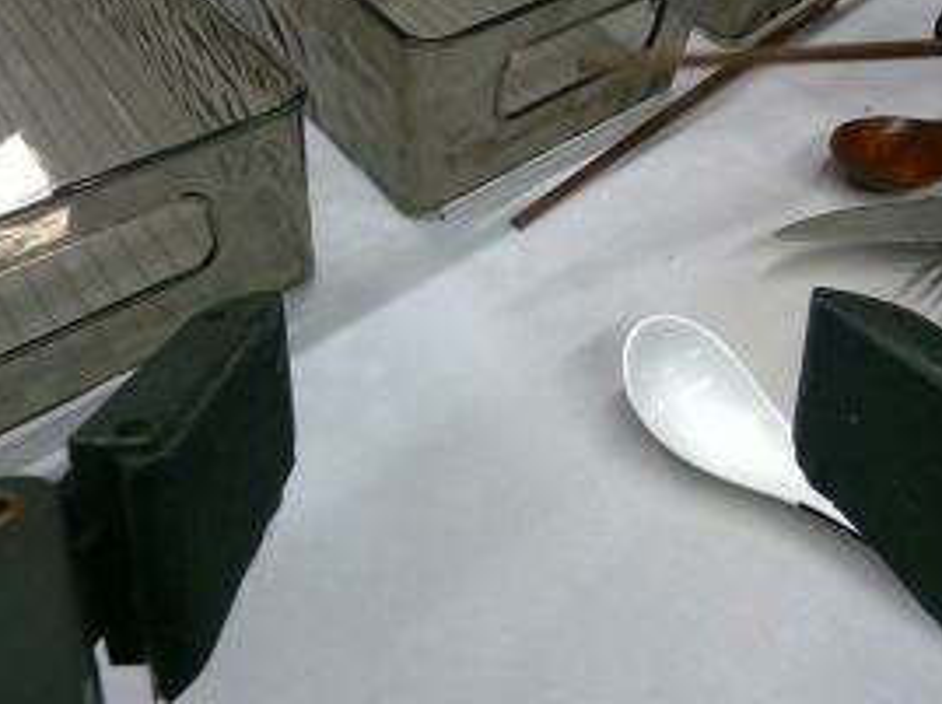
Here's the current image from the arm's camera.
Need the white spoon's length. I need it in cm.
I'd put the white spoon at 6.9 centimetres.
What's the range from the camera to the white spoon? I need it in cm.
The white spoon sits about 23.4 centimetres away.
